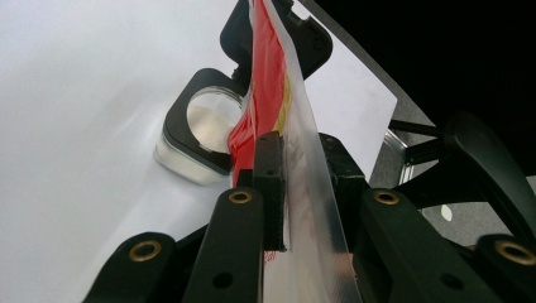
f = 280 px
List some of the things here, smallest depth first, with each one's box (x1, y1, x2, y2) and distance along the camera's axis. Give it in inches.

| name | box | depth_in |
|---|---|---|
| black office chair | [394, 112, 536, 242] | 15.2 |
| black office chair | [316, 0, 536, 175] | 45.3 |

